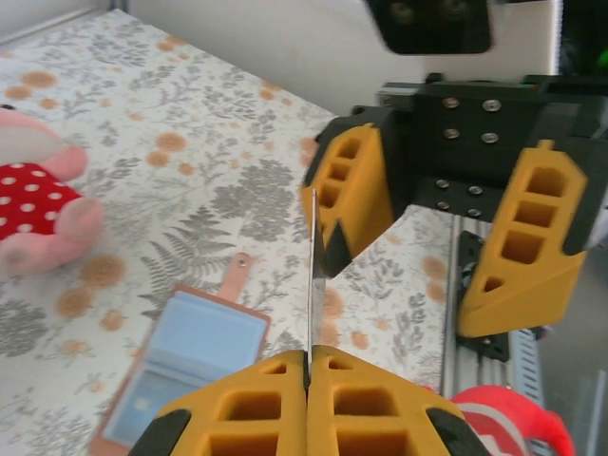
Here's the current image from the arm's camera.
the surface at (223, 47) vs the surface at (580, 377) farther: The surface at (223, 47)
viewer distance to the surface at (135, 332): 345 mm
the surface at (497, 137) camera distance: 153 mm
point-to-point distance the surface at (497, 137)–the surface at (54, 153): 387 mm
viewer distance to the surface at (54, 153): 364 mm
